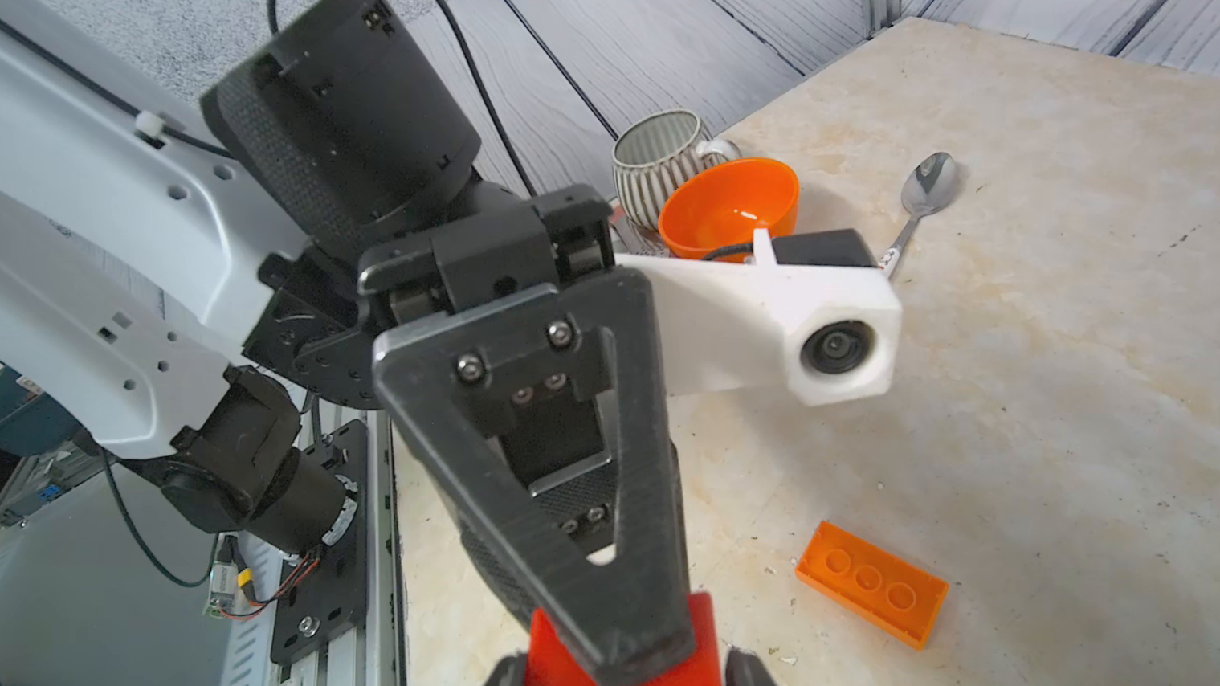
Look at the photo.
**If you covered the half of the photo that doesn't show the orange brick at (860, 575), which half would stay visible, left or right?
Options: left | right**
right

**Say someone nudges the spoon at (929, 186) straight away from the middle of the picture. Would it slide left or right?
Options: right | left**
right

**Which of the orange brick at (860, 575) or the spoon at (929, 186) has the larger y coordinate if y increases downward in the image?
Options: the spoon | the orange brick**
the orange brick

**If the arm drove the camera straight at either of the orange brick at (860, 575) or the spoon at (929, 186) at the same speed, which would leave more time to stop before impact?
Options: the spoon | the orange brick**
the spoon

